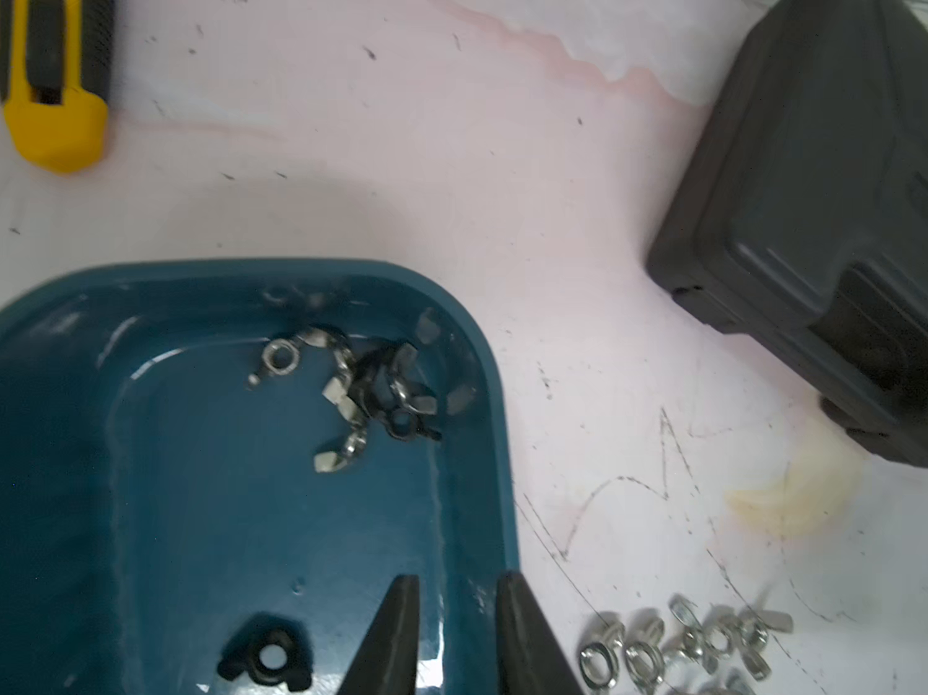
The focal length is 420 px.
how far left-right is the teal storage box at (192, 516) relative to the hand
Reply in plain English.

For the teal storage box at (192, 516): 4.6 inches to the left.

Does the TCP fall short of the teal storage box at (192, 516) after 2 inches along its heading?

yes

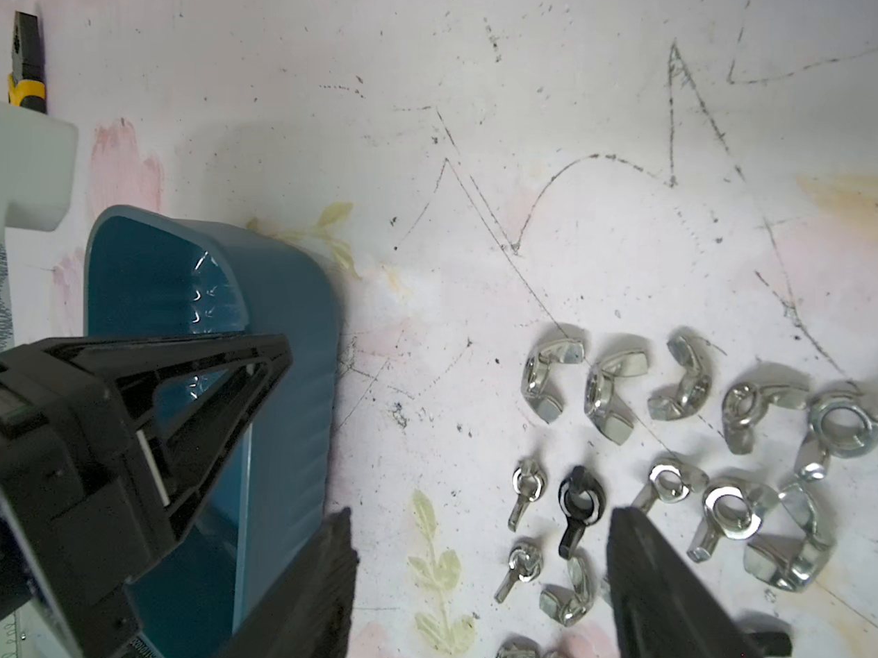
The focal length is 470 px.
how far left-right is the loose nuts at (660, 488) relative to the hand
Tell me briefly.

For the loose nuts at (660, 488): 2.9 inches to the right.

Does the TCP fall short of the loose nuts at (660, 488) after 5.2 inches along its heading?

no

